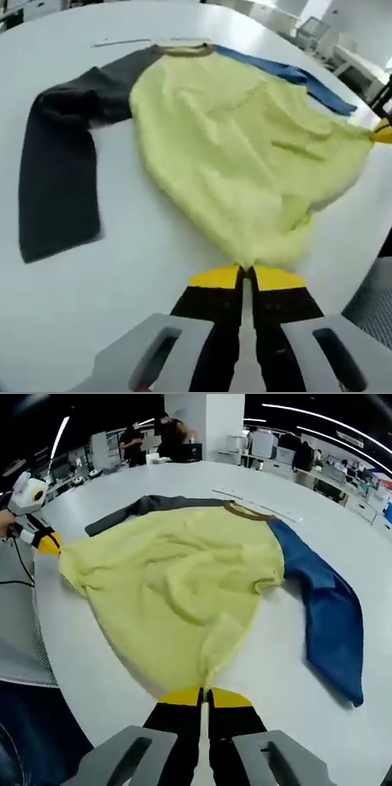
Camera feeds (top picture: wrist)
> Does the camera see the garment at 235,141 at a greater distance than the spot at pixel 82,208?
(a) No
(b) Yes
(b)
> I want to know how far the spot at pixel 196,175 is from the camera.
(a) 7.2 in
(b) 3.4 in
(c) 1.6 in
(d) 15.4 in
(a)
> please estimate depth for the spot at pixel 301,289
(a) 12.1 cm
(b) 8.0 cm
(b)
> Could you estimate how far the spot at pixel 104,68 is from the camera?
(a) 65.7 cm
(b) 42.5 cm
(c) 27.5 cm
(c)
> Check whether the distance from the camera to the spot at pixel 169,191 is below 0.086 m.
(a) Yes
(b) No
(b)
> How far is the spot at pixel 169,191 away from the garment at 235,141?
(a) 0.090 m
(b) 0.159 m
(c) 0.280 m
(a)
